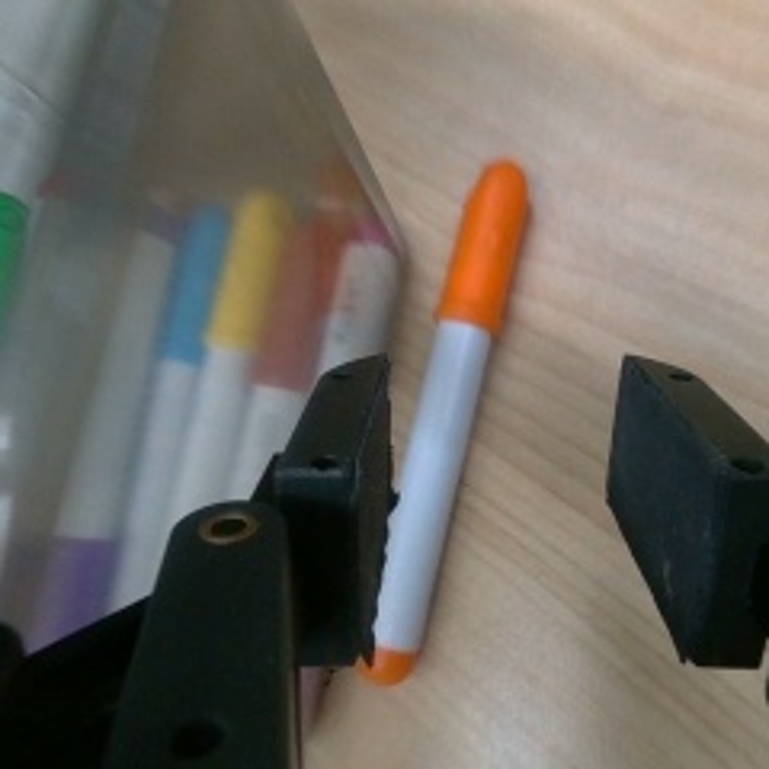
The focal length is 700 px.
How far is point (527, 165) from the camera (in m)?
0.198
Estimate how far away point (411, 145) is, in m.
0.210
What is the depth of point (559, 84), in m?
0.201
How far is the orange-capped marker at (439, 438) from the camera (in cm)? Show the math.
Actual size ≈ 13.4 cm
Edge pixels: (379, 679), (509, 160)
Size in the image = √((509 − 379)² + (679 − 160)²) = 535 px
Distance from the camera = focal length × actual size ÷ size in the image = 700 × 13.4 ÷ 535 = 17.5 cm
